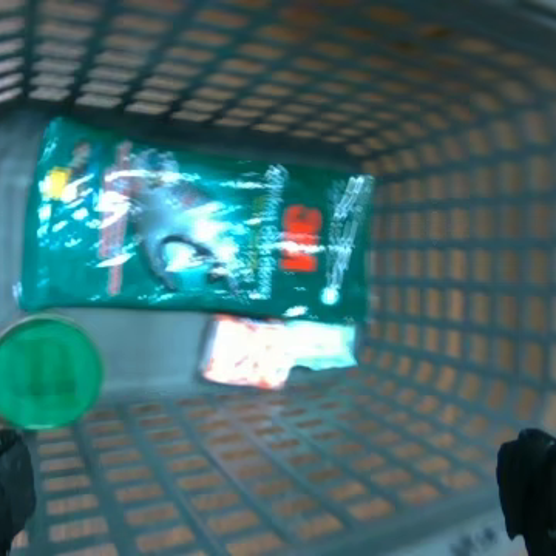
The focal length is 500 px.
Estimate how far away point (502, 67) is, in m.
0.322
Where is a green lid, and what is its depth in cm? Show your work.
Pixel: (44, 369)
Opposite edges: (3, 334), (82, 413)
Span in the image = √((82 − 3)² + (413 − 334)²) = 112 px
True span ≈ 6.6 cm
Depth = focal length × true span / span in the image = 500 × 6.6 / 112 = 29.5 cm
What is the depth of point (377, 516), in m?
0.274
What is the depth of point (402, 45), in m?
0.293
